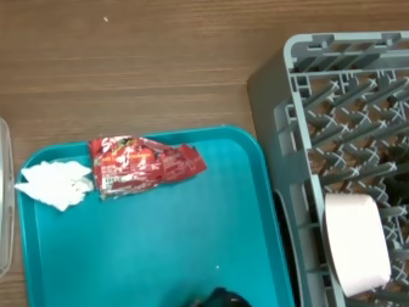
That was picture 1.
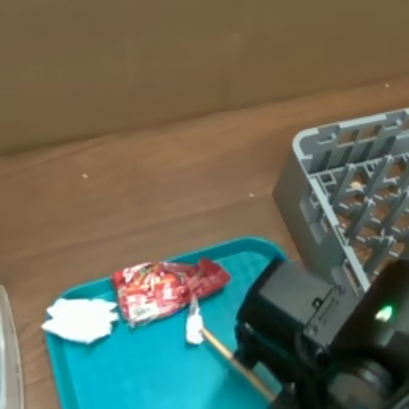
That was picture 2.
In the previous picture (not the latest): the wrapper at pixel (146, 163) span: 131 mm
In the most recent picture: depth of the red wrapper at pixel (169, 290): 601 mm
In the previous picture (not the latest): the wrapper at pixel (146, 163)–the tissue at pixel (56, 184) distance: 106 mm
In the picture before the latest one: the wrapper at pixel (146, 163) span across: 60 mm
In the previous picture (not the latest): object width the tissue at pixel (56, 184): 73 mm
